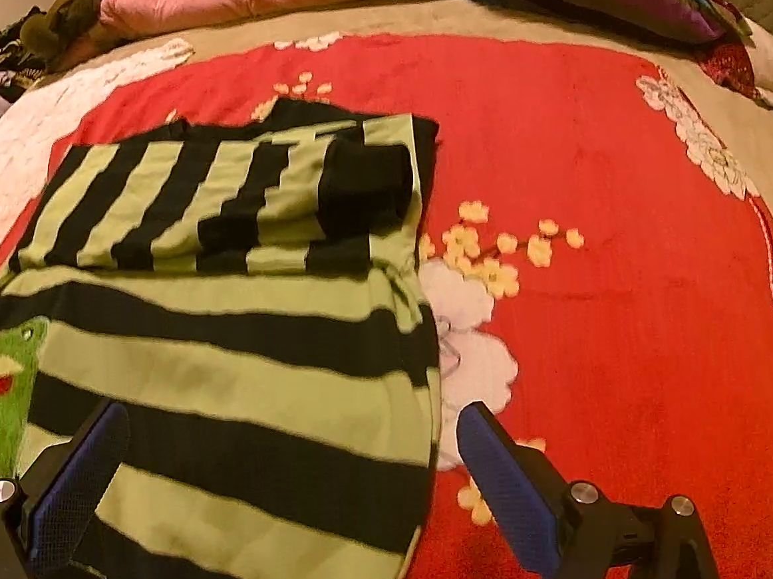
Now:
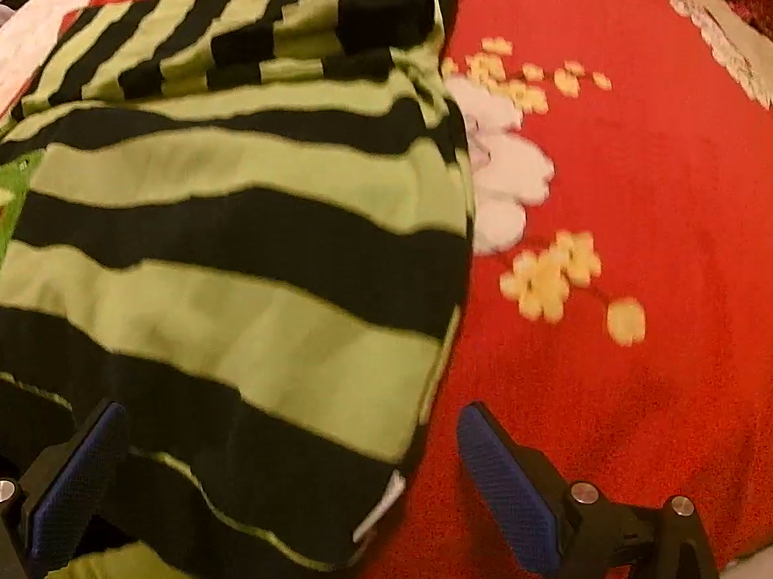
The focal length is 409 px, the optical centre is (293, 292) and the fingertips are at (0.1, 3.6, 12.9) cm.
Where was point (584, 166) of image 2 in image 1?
[548, 360]
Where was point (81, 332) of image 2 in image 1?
[110, 527]
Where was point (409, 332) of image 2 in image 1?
[379, 549]
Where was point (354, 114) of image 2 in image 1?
[336, 321]
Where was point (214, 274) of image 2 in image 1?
[221, 499]
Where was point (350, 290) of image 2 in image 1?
[333, 518]
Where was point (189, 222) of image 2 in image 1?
[194, 443]
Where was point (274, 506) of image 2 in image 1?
out of view
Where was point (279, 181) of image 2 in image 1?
[271, 420]
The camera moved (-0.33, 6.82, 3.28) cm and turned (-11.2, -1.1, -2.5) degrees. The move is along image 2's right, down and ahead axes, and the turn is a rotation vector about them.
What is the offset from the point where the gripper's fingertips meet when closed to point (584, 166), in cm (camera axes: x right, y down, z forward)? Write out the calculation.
In image 1: (548, 360)
Lens distortion: too large to triangulate
Depth: about 16.1 cm
Right of the camera: about 14.7 cm
Down from the camera: about -6.4 cm
From the fingertips = (right, down, depth) - fingertips = (14.7, -6.4, 16.1) - (0.1, 3.6, 12.9) = (14.6, -10.0, 3.2) cm
Is that point where the fingertips would close? no
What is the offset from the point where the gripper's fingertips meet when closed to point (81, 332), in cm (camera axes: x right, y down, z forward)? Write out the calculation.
In image 1: (110, 527)
Lens distortion: too large to triangulate
Depth: about 17.5 cm
Right of the camera: about -10.1 cm
Down from the camera: about 1.9 cm
From the fingertips = (right, down, depth) - fingertips = (-10.1, 1.9, 17.5) - (0.1, 3.6, 12.9) = (-10.2, -1.7, 4.6) cm
Is that point where the fingertips would close? no
